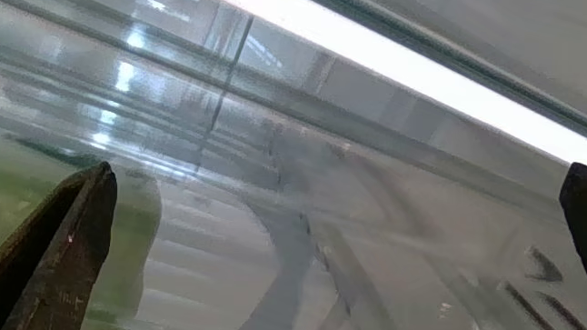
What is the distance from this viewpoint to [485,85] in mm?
181

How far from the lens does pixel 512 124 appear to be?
0.616 ft

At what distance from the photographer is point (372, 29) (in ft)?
0.557

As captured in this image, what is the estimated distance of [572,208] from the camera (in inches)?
4.66

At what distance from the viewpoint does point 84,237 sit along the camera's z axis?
0.342 feet

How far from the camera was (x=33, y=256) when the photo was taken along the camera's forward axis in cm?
9.2
